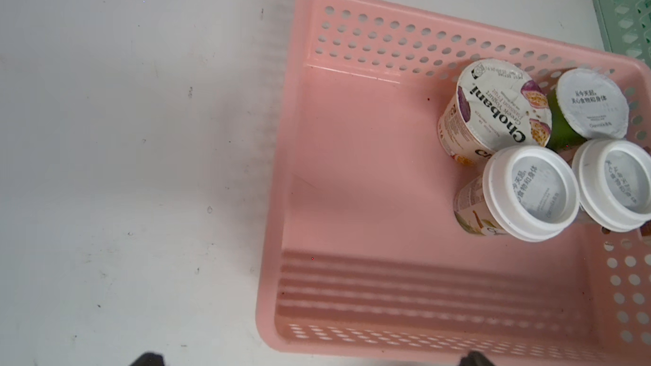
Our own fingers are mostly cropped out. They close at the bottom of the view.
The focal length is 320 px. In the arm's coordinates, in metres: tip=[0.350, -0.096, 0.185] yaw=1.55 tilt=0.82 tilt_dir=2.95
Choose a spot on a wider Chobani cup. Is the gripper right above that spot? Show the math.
Wider Chobani cup: pixel (497, 102)
Going straight down, the gripper lands at: (284, 334)
Gap right in the picture ≈ 0.192 m
Gap up in the picture ≈ 0.178 m
Picture right, in the arm's axes = (cos(yaw), sin(yaw)) = (cos(1.55), sin(1.55)) = (0.021, 1.000)
Picture up, in the arm's axes = (-sin(yaw), cos(yaw)) = (-1.000, 0.021)
Move = gap right × picture right + gap up × picture up = 0.192 × (0.021, 1.000) + 0.178 × (-1.000, 0.021) = (-0.174, 0.196) m
Goal = tip + move = (0.350, -0.096) + (-0.174, 0.196) = (0.176, 0.100) m
Distance to move = √((-0.174)² + 0.196²) = 0.262 m
Lined up (within 0.02 m)? 0.262 ≥ 0.02, so no
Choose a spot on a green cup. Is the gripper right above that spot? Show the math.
Green cup: pixel (591, 102)
Going straight down, the gripper lands at: (284, 334)
Gap right in the picture ≈ 0.277 m
Gap up in the picture ≈ 0.178 m
Picture right, in the arm's axes = (cos(yaw), sin(yaw)) = (cos(1.55), sin(1.55)) = (0.021, 1.000)
Picture up, in the arm's axes = (-sin(yaw), cos(yaw)) = (-1.000, 0.021)
Move = gap right × picture right + gap up × picture up = 0.277 × (0.021, 1.000) + 0.178 × (-1.000, 0.021) = (-0.172, 0.281) m
Goal = tip + move = (0.350, -0.096) + (-0.172, 0.281) = (0.178, 0.185) m
Distance to move = √((-0.172)² + 0.281²) = 0.329 m
Lined up (within 0.02 m)? 0.329 ≥ 0.02, so no
